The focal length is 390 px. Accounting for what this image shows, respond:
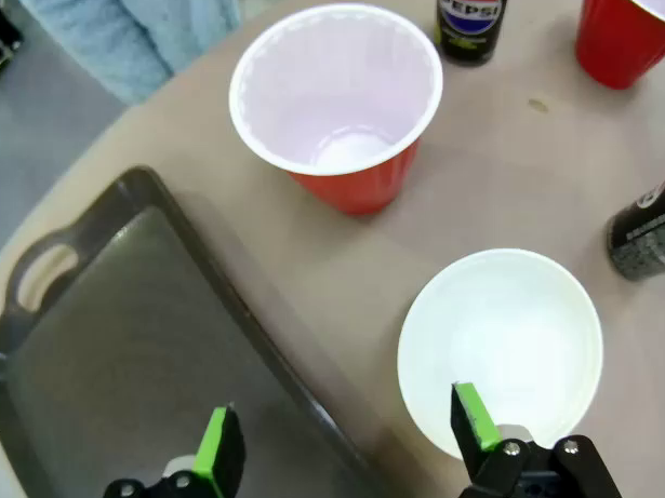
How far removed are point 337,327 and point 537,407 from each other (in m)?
0.13

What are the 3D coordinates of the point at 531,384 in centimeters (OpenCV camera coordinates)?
(11.0, 7.4, 18.8)

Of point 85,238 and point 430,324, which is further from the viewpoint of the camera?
point 85,238

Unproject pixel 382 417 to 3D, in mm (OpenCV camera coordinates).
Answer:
(30, 102, 223)

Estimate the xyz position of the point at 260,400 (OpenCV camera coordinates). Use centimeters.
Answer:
(-4.6, 9.6, 23.5)

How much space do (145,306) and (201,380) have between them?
70 mm

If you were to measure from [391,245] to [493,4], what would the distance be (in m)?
0.18

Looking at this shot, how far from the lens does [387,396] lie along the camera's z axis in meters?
0.23

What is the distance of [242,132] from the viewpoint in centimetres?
15.8

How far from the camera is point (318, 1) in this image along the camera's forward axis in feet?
1.00

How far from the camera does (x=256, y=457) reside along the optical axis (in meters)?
0.23

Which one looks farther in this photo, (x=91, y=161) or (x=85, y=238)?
(x=91, y=161)

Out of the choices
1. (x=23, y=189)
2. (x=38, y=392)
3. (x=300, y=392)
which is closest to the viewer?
(x=300, y=392)

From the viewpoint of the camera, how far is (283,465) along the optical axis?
0.22 metres

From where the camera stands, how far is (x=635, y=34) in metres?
0.17

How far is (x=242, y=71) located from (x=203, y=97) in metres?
0.15

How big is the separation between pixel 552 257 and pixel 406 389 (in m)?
0.13

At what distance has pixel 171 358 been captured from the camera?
0.25 m

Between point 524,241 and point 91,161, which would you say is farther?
point 91,161

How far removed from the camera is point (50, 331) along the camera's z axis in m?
0.27

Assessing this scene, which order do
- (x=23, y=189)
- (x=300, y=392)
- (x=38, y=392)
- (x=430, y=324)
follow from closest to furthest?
(x=430, y=324) → (x=300, y=392) → (x=38, y=392) → (x=23, y=189)

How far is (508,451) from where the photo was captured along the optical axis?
0.09m

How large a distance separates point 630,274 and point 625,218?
1.58 inches
